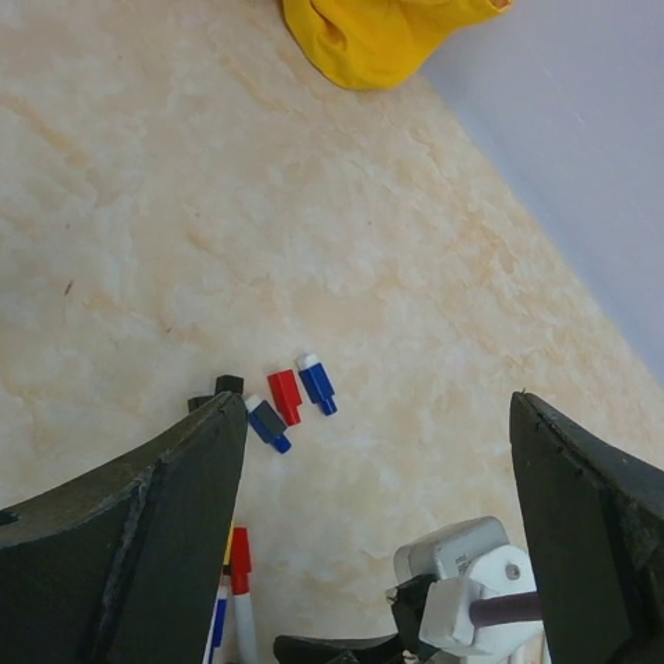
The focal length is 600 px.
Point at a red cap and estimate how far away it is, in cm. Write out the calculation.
Pixel: (242, 554)
Opposite edges: (241, 527), (241, 594)
Span in the image = 594 - 527 = 67 px
True span ≈ 3.4 cm
Distance = focal length × true span / span in the image = 600 × 3.4 / 67 = 30.4 cm
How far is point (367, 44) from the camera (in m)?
0.46
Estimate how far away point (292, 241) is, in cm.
41.0
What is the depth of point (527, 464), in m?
0.13
